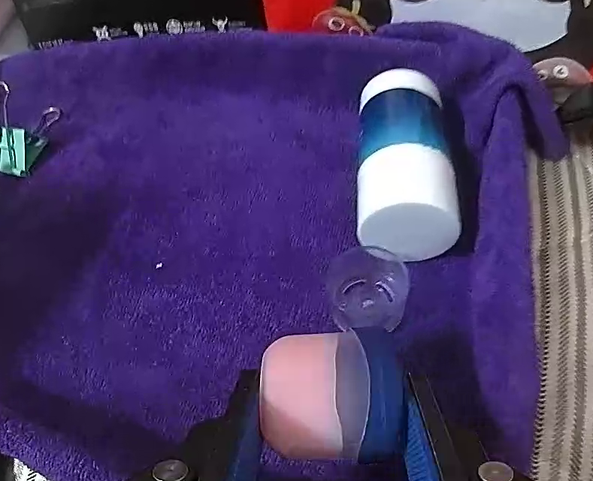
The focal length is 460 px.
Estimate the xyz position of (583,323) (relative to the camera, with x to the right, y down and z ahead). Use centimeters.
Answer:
(10.8, 3.1, 14.9)

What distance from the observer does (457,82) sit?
0.189m

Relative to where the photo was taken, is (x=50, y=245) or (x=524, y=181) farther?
(x=50, y=245)

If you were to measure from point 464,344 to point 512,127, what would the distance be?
8.6 cm

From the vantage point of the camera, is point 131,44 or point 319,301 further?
point 131,44

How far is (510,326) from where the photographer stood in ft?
0.390

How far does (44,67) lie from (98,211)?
132 mm

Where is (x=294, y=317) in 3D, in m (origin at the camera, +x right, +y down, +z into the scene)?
(-0.001, 0.027, 0.162)

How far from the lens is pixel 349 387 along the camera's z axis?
0.343 feet

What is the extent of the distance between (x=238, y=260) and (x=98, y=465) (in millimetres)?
95

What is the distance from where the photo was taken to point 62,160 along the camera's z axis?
23.2cm

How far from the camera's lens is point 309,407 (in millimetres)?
106

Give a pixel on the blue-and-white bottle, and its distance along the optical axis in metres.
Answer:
[407, 163], 0.151 metres

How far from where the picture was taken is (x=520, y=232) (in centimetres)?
13.5

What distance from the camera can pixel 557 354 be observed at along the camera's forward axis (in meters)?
0.144

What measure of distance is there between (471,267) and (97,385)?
0.146 meters

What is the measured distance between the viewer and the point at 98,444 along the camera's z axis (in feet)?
0.466

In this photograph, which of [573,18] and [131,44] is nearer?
[573,18]
